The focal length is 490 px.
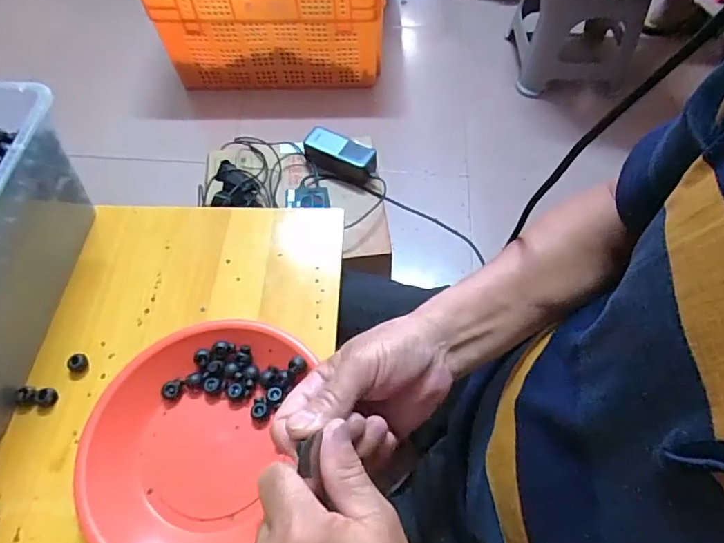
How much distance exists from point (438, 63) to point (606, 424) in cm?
151.3

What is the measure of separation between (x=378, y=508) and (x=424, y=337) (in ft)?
0.356

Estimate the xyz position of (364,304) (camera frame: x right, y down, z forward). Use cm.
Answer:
(0.4, 3.2, 49.6)

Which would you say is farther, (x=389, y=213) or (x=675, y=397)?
(x=389, y=213)

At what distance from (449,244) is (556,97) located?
59.7cm

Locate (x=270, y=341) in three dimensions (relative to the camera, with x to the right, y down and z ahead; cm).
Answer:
(-8.0, 6.1, 44.9)

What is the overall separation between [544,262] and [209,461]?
12.41 inches

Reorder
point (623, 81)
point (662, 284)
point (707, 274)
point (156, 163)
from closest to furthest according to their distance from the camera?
point (707, 274)
point (662, 284)
point (156, 163)
point (623, 81)

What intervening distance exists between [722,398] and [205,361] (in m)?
0.376

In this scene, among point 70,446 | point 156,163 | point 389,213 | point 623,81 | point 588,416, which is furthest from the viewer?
point 623,81

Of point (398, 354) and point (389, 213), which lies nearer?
point (398, 354)

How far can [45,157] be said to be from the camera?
0.457m

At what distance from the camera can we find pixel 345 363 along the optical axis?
307 mm

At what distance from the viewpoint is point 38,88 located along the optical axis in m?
0.437

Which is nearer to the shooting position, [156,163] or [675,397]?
[675,397]

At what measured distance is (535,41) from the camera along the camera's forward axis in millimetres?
1217

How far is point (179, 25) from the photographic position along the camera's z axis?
1173 mm

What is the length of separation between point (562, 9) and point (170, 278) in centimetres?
113.7

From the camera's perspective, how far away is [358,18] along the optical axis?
1134 mm

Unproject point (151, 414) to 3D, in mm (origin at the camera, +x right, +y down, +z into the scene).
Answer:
(-174, 118, 435)

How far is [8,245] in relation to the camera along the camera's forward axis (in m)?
0.414

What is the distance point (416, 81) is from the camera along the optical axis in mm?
1557

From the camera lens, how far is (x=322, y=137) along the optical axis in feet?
2.889
